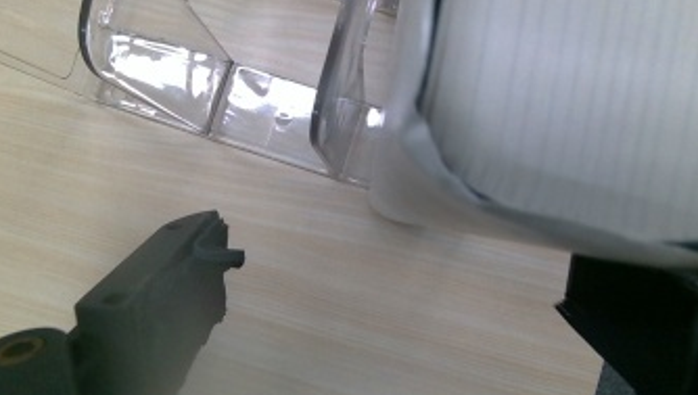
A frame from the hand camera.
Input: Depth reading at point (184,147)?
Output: 0.270 m
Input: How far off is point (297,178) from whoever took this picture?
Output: 0.265 m
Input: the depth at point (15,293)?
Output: 0.275 m
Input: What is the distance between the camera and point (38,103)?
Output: 0.278 m
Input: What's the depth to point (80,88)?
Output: 0.276 m
